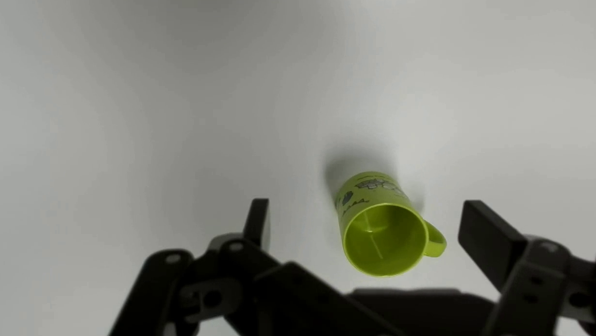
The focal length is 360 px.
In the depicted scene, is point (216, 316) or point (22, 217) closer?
point (216, 316)

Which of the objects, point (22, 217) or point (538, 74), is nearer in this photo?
point (538, 74)

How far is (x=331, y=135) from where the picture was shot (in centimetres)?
41.7

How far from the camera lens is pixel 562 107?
0.40 metres

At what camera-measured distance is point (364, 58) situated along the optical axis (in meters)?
0.39

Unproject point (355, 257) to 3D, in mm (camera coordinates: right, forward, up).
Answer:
(61, 375, -94)

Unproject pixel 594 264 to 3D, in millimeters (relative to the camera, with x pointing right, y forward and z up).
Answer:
(93, 112, -30)

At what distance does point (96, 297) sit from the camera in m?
0.50

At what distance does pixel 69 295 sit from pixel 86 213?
13.6cm

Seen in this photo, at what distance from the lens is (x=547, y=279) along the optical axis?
9.2 cm

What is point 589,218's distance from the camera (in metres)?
0.45

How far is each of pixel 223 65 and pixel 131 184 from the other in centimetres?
18.7

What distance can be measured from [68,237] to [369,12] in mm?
462

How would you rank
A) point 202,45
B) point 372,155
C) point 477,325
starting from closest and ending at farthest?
point 477,325 → point 202,45 → point 372,155

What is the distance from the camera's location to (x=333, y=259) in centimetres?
47.2

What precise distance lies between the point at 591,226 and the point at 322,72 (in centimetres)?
39.5

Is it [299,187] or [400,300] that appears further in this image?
[299,187]

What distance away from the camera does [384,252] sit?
0.40 m

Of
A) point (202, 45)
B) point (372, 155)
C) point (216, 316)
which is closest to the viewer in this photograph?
point (216, 316)

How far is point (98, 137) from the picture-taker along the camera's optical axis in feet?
1.39

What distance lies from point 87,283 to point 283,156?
1.079 ft

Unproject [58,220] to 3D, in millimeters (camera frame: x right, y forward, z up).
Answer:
(-308, 460, -67)

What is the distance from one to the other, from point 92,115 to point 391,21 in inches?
13.80
